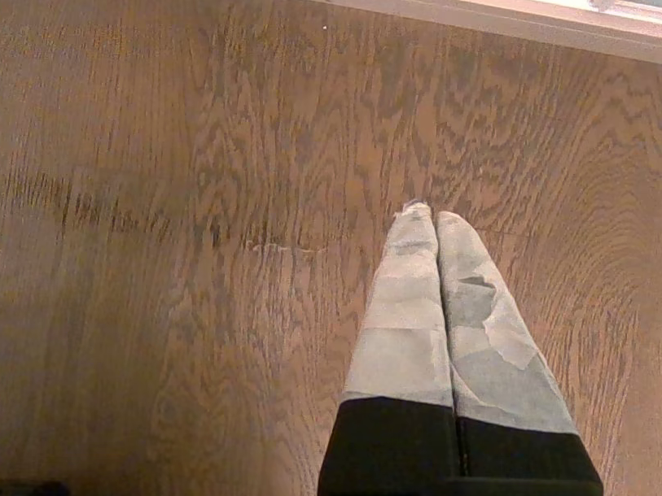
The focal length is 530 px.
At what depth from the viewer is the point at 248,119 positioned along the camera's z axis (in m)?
0.570

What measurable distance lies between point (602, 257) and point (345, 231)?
0.279m

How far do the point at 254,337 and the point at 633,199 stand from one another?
437 mm

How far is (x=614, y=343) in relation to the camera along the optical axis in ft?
1.768

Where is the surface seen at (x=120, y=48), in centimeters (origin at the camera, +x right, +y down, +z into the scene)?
(-22.2, -21.2, 58.0)

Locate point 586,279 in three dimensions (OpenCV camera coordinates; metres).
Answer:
(0.277, 0.034, 0.542)

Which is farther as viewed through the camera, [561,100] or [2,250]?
[2,250]

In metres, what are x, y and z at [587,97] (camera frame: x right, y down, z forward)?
(0.278, -0.164, 0.544)

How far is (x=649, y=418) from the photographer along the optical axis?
1.755 feet

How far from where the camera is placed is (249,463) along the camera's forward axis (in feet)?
1.863

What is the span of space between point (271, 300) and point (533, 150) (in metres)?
0.325

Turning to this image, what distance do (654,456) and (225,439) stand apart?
46.6cm

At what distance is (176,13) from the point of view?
576 mm

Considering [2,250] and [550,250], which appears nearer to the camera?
[550,250]

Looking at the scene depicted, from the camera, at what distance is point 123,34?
0.580 m

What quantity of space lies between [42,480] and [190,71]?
1.526ft

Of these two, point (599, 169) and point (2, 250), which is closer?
point (599, 169)

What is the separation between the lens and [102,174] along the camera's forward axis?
58.0 centimetres

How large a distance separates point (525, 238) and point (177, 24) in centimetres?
43.6

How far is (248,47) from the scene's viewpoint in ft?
1.872

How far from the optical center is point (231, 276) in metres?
0.570
